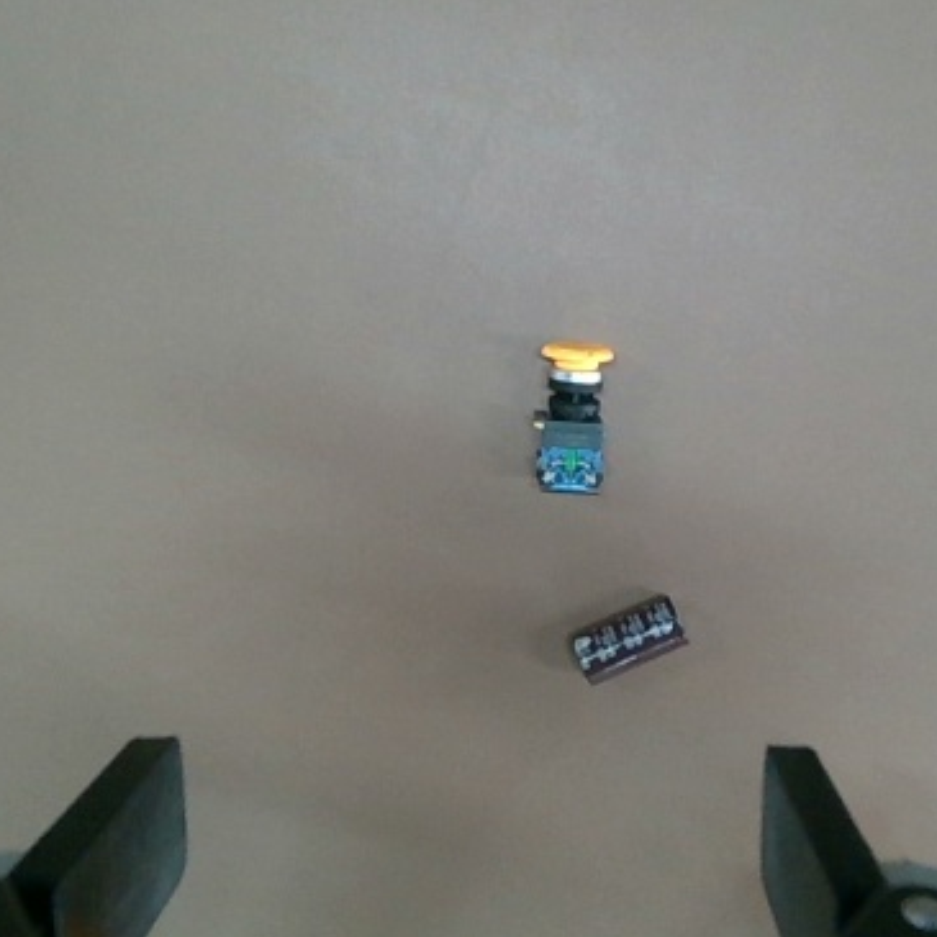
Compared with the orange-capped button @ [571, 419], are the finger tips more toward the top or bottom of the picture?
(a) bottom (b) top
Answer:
a
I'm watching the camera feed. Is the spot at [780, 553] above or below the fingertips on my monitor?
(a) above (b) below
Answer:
a
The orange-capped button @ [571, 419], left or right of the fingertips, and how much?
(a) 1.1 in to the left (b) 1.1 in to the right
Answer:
b
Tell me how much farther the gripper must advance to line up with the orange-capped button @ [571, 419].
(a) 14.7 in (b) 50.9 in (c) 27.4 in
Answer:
a
